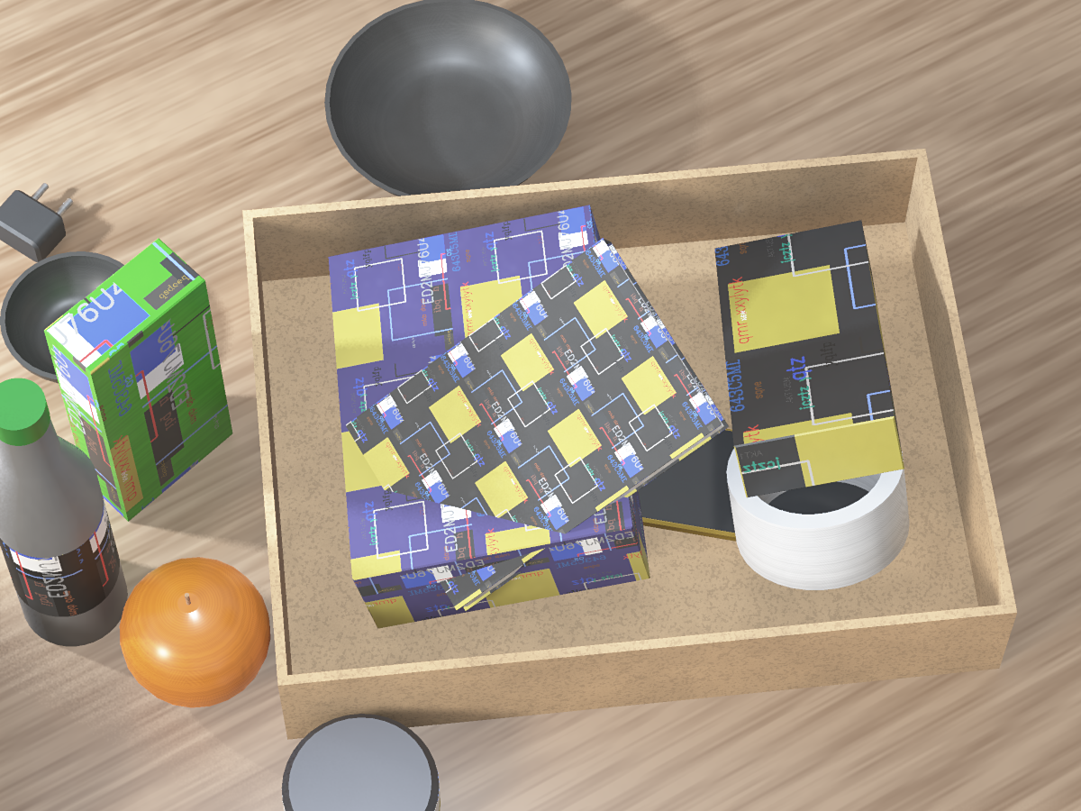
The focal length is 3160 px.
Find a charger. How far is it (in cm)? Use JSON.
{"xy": [31, 223], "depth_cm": 188.2}
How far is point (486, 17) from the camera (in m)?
1.948
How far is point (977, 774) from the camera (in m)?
1.741
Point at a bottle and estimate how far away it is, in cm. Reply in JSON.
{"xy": [55, 525], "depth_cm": 165.2}
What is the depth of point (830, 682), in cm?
176.2
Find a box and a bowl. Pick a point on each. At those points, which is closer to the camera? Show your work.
Box: at (142, 377), depth ≈ 170.7 cm
Bowl: at (448, 98), depth ≈ 194.9 cm
Comparison: 170.7 < 194.9
Answer: box
